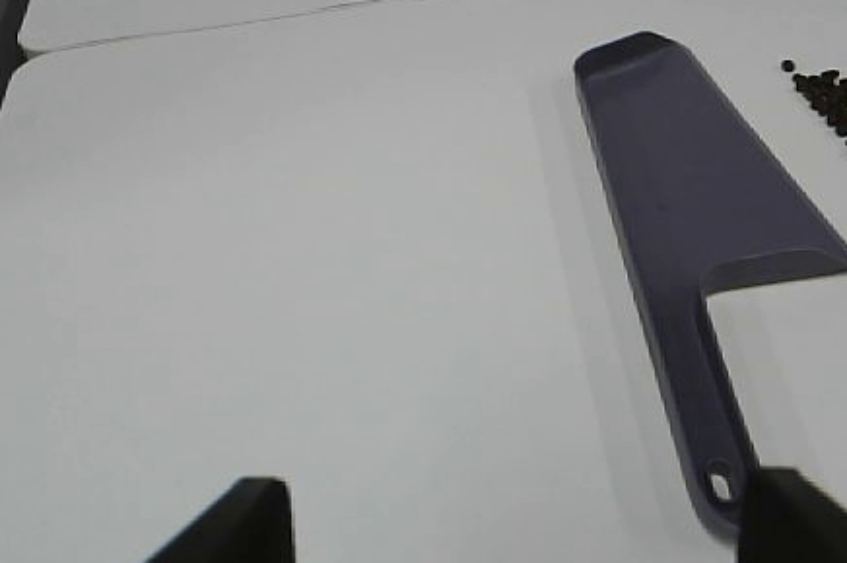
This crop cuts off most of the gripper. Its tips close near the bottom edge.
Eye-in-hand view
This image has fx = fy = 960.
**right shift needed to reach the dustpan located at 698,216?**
yes

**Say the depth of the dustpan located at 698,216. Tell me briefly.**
About 0.484 m.

